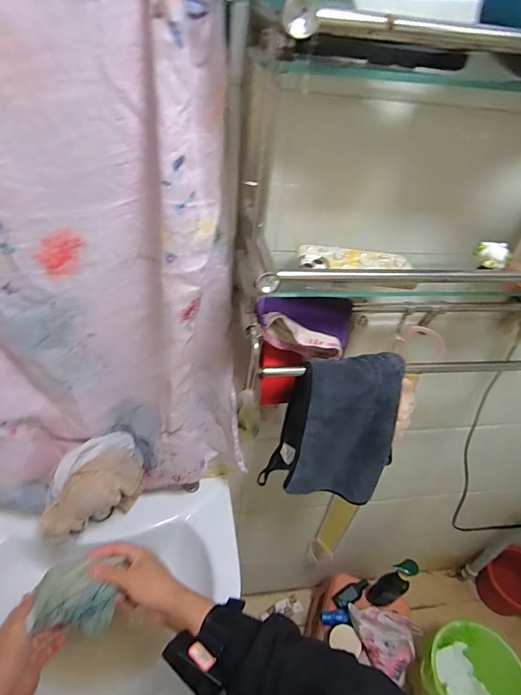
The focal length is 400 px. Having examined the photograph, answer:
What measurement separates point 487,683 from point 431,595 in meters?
0.46

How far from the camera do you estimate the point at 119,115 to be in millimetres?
405

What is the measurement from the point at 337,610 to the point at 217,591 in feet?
1.98

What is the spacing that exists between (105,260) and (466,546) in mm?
1500

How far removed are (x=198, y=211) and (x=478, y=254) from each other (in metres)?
0.37

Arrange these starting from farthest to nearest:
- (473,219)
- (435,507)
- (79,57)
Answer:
(435,507)
(473,219)
(79,57)

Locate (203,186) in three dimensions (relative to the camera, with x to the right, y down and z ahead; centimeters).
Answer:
(-6.1, -17.1, 43.9)

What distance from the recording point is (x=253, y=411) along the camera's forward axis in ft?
2.19

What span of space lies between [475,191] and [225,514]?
711mm

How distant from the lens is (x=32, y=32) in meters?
0.35

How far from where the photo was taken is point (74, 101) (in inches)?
15.25

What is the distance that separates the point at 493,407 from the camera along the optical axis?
1048mm

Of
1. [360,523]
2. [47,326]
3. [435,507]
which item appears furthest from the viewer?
[360,523]

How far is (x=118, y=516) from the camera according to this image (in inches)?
31.40

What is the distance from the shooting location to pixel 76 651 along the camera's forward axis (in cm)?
66.5

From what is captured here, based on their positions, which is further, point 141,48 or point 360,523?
point 360,523

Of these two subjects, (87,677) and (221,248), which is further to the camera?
(87,677)

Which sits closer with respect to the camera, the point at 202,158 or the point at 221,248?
the point at 202,158

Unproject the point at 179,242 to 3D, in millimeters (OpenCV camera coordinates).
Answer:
(-89, -113, 446)

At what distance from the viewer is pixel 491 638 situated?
3.418 ft

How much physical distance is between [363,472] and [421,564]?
112.4cm

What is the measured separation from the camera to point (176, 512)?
836 millimetres

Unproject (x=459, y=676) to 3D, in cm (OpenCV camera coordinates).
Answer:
(56.2, 92.9, 108.0)
